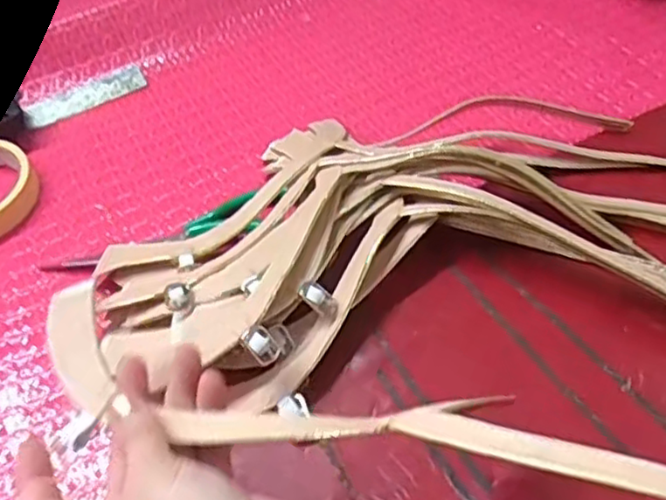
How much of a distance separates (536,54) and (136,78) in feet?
1.087

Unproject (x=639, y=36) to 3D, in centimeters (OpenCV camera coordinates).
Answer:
(24.8, -17.3, 56.1)

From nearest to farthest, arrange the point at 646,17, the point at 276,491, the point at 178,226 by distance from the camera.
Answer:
the point at 276,491 < the point at 178,226 < the point at 646,17

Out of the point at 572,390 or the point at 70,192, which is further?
the point at 70,192

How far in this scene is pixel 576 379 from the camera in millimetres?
354

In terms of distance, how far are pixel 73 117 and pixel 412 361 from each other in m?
0.363

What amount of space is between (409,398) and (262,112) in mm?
281

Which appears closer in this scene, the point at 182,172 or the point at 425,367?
the point at 425,367

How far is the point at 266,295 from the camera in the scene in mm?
362

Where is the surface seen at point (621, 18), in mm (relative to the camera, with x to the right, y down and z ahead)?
(243, -194, 583)

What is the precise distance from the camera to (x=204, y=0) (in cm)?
62.7

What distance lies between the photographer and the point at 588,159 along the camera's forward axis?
439mm

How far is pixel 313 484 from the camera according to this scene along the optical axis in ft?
1.083

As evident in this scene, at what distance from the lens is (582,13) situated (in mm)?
596

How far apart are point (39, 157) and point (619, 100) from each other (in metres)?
0.445

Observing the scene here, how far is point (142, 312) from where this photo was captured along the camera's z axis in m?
0.384

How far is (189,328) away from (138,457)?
0.392ft

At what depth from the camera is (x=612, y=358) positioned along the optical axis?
358 millimetres

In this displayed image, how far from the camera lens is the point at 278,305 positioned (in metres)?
0.363

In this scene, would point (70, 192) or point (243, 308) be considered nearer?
point (243, 308)

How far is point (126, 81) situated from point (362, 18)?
215mm

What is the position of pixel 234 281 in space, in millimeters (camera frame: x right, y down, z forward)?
(-54, 17, 378)

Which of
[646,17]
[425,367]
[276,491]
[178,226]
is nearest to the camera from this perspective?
[276,491]
